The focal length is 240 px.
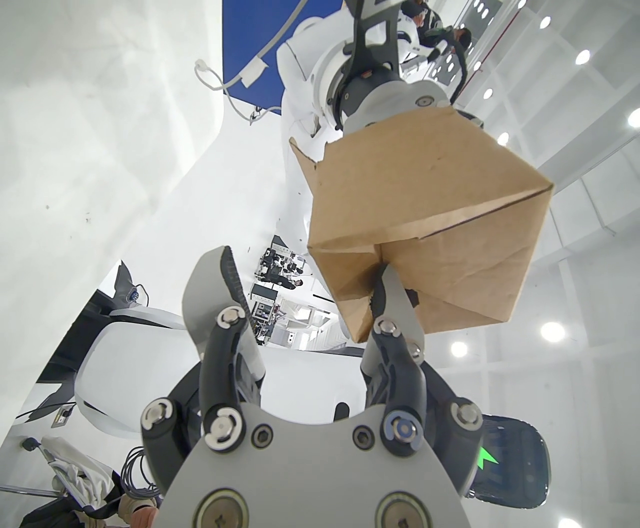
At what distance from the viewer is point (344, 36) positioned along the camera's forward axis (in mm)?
207

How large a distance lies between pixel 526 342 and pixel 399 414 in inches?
236.48

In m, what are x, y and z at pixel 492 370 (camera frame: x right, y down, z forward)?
(3.603, 1.995, 4.598)

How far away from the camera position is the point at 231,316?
0.09 meters

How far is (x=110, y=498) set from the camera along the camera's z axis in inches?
34.65

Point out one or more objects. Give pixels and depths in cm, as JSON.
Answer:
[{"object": "carton", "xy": [430, 199], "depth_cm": 8.2}]

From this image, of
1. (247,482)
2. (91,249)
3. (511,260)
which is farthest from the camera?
(91,249)

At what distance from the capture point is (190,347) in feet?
1.45

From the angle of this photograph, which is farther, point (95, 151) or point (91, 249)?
point (91, 249)

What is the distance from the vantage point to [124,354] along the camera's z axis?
41.4 cm

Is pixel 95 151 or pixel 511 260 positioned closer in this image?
pixel 511 260

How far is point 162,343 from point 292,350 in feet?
0.81

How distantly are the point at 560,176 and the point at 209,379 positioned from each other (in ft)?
20.78

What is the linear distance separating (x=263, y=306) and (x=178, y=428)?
236.10 inches

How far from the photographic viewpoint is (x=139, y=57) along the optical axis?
0.829 feet

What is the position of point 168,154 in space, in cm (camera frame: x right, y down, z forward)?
(-23.2, -18.9, 37.8)

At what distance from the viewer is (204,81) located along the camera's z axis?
15.07 inches

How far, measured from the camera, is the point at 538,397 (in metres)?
3.79
